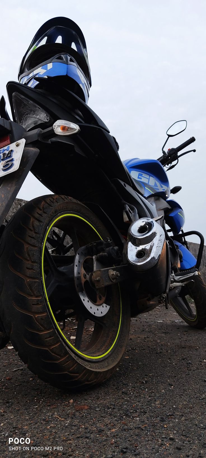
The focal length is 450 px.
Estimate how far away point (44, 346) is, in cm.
111.3
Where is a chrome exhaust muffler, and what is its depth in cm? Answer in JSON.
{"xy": [148, 253], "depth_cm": 138.1}
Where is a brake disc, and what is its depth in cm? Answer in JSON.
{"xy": [86, 286], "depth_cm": 140.2}
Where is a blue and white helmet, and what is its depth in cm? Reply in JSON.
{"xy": [57, 57], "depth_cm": 140.5}
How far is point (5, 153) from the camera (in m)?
1.17
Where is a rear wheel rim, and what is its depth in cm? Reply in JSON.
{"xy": [77, 309], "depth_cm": 134.0}
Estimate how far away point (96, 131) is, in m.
1.38
